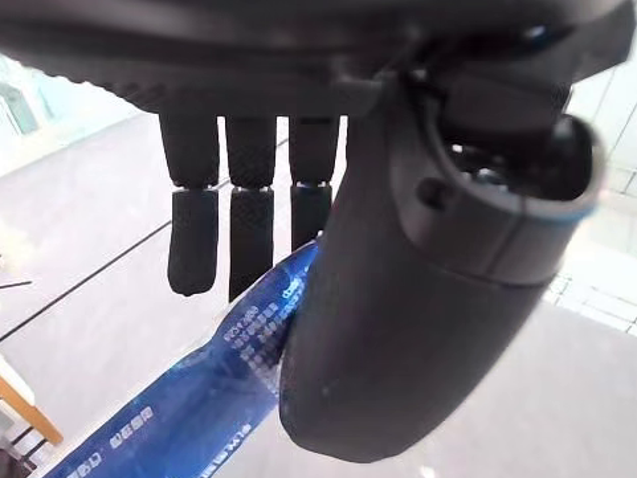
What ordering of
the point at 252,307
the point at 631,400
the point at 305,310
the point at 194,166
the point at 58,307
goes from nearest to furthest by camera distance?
the point at 305,310
the point at 252,307
the point at 194,166
the point at 58,307
the point at 631,400

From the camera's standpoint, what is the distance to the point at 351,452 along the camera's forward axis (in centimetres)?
8.7

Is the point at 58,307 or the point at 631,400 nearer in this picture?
the point at 58,307

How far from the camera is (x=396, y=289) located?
0.203ft

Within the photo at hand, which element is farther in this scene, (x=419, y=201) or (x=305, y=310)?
(x=305, y=310)

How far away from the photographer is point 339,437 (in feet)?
0.27

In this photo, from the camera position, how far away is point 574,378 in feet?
2.60

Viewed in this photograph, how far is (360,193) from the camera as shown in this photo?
63mm

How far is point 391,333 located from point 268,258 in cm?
9.7

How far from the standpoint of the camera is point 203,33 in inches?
1.73

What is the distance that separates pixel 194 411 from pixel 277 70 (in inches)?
3.66

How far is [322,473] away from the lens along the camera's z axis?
2.120ft

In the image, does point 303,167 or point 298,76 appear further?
point 303,167

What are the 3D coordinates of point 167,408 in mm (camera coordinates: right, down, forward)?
(-40, 44, 104)

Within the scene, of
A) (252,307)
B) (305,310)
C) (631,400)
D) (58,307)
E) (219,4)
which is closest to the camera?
(219,4)

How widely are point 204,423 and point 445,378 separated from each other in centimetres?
7.0

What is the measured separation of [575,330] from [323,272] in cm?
96.5

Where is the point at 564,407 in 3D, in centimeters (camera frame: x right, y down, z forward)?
(44.3, 30.2, 75.3)

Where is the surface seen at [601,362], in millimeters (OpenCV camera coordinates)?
(553, 240, 816)

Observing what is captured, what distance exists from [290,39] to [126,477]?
0.11 meters

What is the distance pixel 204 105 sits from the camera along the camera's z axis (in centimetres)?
6.0

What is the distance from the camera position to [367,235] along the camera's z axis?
0.207 feet
